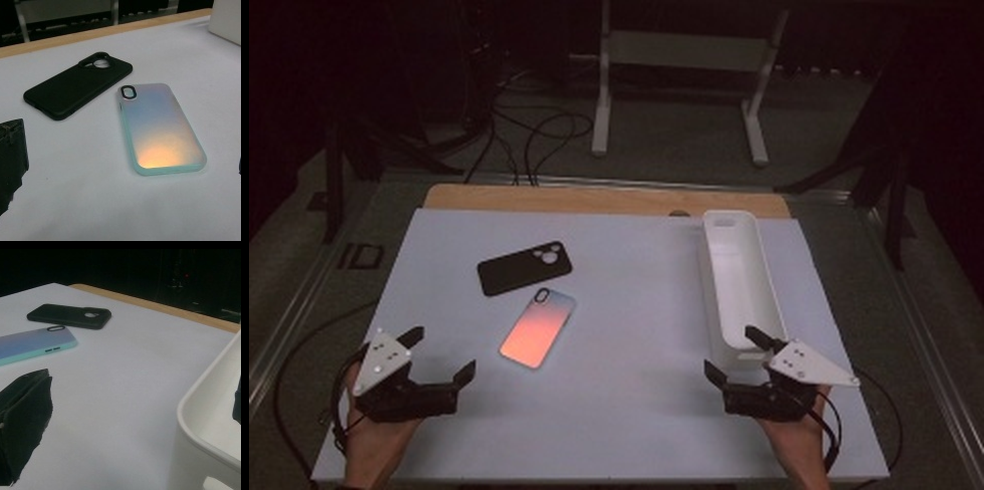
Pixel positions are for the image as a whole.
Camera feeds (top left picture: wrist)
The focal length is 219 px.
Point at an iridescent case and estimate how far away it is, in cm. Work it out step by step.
Location: (159, 129)
Edges: (125, 137), (188, 121)
Apparent size = √((188 - 125)² + (137 - 121)²) = 65 px
Actual size ≈ 7.9 cm
Distance = focal length · actual size / apparent size = 219 · 7.9 / 65 = 26.6 cm
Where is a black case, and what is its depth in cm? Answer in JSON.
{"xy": [77, 85], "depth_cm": 30.7}
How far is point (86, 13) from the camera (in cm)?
173.9
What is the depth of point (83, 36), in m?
0.502
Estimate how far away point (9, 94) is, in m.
0.307
